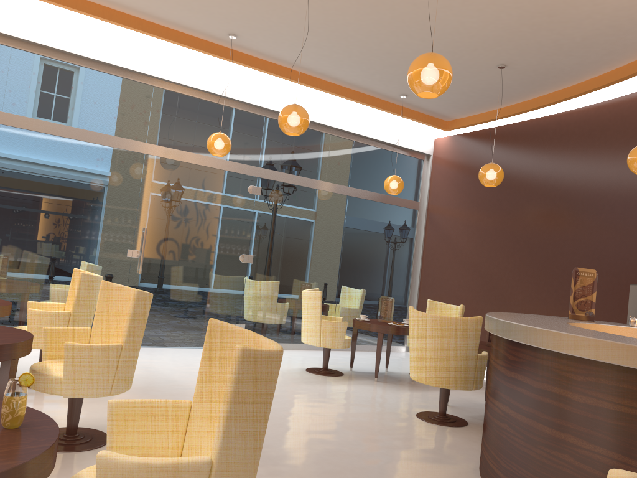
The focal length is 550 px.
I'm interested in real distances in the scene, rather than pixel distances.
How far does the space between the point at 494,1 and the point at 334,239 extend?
4425 mm

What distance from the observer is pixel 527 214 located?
794 cm

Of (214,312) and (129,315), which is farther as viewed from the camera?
(214,312)

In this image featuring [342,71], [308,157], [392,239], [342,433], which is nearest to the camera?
[342,433]

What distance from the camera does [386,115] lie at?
8992mm

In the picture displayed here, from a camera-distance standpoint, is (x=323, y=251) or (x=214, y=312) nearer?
(x=214, y=312)

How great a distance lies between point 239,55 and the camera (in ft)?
23.9

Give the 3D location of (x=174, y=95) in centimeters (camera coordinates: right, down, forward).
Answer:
(-192, -191, 735)

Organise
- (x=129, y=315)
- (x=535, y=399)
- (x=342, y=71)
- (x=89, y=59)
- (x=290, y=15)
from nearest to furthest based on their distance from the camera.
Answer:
1. (x=535, y=399)
2. (x=129, y=315)
3. (x=290, y=15)
4. (x=89, y=59)
5. (x=342, y=71)

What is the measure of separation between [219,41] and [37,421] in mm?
6084

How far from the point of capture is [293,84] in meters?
8.00

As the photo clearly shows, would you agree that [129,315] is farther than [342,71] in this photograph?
No

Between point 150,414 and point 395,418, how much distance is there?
10.7 ft

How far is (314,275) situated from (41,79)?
453cm

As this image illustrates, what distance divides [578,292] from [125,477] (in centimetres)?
386

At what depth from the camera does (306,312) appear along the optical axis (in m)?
6.72

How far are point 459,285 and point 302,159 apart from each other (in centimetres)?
324

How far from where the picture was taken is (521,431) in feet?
9.64

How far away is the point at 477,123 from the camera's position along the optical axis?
28.9ft

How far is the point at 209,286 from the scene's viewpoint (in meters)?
7.66

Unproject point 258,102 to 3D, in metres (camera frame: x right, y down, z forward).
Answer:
(-0.86, -1.96, 7.93)

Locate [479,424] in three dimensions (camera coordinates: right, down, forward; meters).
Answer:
(1.50, 1.73, 5.16)

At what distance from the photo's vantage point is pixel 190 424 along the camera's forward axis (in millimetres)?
2227
